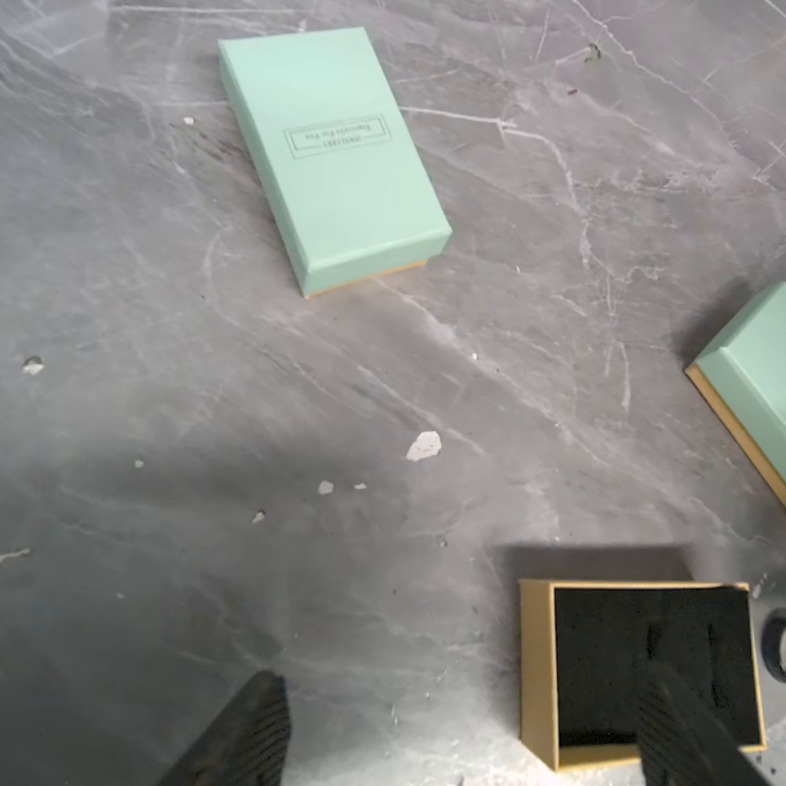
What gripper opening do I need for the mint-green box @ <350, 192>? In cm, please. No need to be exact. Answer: 5cm
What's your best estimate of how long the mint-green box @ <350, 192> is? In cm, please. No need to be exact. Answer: 8cm
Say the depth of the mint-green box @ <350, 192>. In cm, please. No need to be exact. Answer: 18cm
